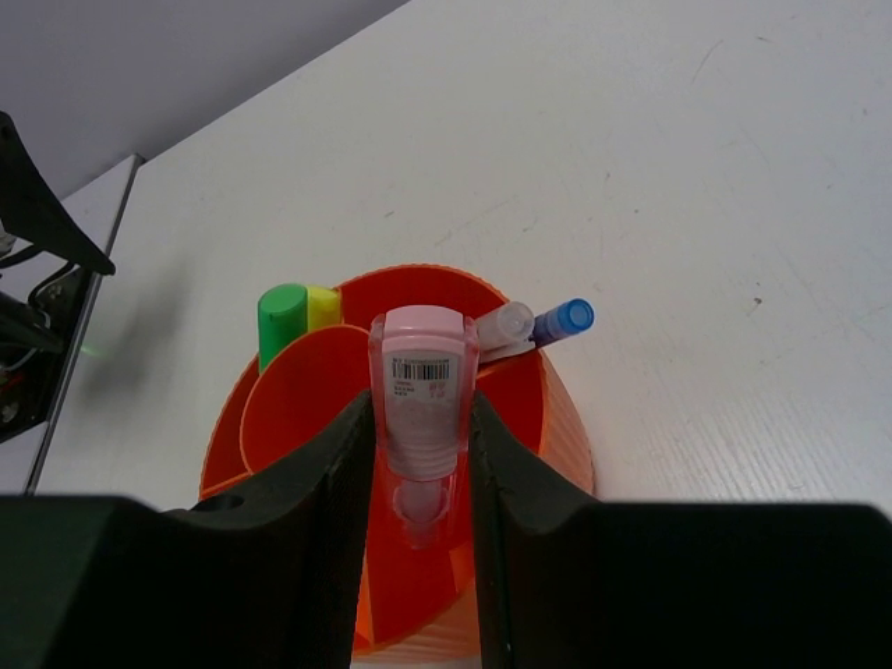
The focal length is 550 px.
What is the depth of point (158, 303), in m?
0.503
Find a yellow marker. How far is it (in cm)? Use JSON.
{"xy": [324, 300], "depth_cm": 22.5}
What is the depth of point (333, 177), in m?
0.477
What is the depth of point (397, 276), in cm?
23.6
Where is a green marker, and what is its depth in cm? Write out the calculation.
Position in the image: (283, 303)
Edge pixels: (258, 328), (305, 328)
Size in pixels = 305 − 258 = 47 px
Real size ≈ 1.7 cm
Distance = focal length × real size / size in pixels = 550 × 1.7 / 47 = 19.9 cm
